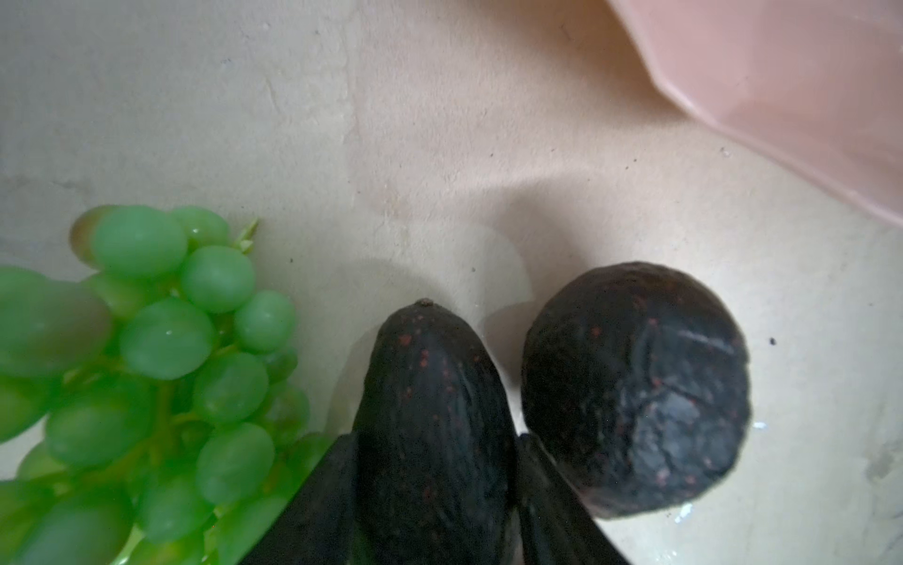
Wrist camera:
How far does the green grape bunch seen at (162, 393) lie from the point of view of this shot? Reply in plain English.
The distance from the camera to the green grape bunch seen at (162, 393) is 3.3 inches.
